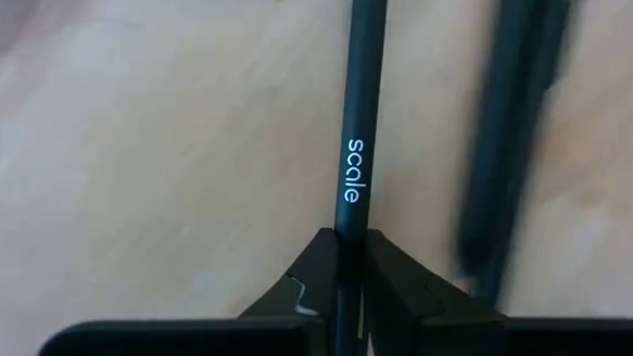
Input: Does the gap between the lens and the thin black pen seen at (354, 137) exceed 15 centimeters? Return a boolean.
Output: false
